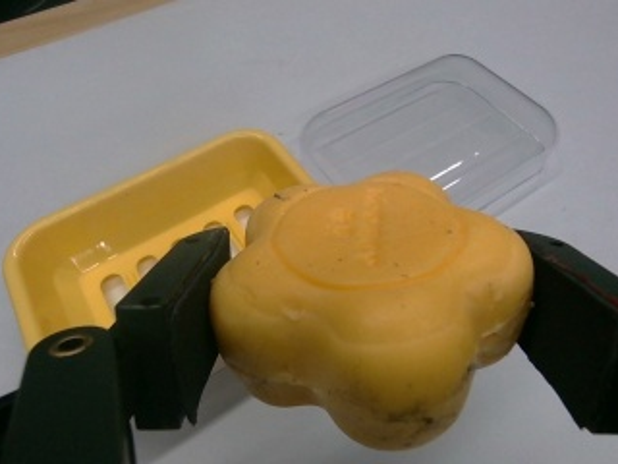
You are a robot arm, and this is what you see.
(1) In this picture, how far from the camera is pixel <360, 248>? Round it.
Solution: Approximately 0.08 m.
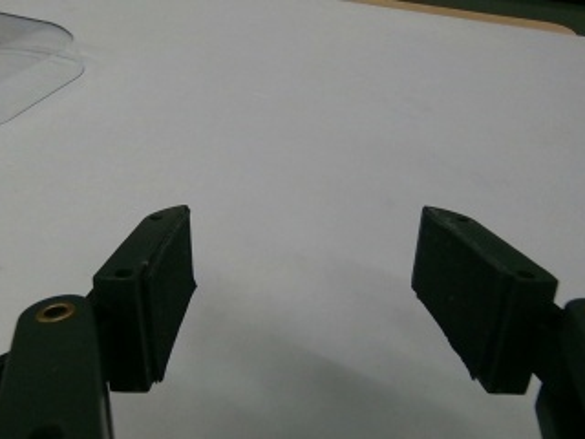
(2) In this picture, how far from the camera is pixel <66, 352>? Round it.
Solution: Approximately 0.05 m.
